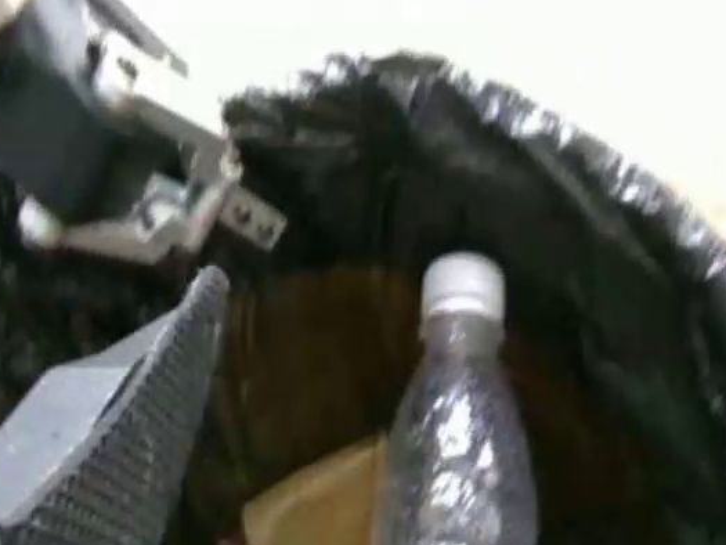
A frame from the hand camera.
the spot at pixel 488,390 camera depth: 229mm
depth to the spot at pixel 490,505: 208mm
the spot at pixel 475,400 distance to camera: 226mm
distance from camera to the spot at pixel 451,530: 205mm
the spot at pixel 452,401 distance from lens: 226mm
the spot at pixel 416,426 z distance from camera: 229mm
